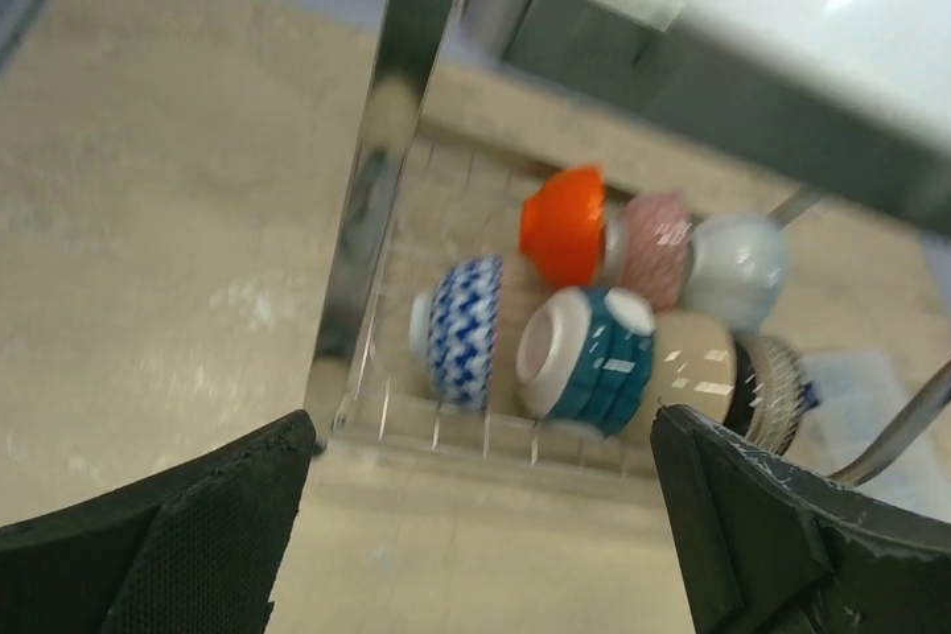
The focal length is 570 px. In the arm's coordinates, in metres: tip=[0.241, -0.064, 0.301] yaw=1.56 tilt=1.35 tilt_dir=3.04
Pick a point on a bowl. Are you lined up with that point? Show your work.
Bowl: pixel (453, 320)
Spot straight below the gripper: (348, 551)
Error right in the image ~ 0.030 m
Error up in the image ~ 0.121 m
Image right, in the arm's axes = (cos(yaw), sin(yaw)) = (cos(1.56), sin(1.56)) = (0.011, 1.000)
Image up, in the arm's axes = (-sin(yaw), cos(yaw)) = (-1.000, 0.011)
Move = error right * image right + error up * image up = 0.030 * (0.011, 1.000) + 0.121 * (-1.000, 0.011) = (-0.121, 0.031) m
Target = tip + move = (0.241, -0.064) + (-0.121, 0.031) = (0.120, -0.033) m
Distance to move = sqrt((-0.121)**2 + 0.031**2) = 0.125 m
Lined up (within 0.02 m)? 0.125 >= 0.02, so no
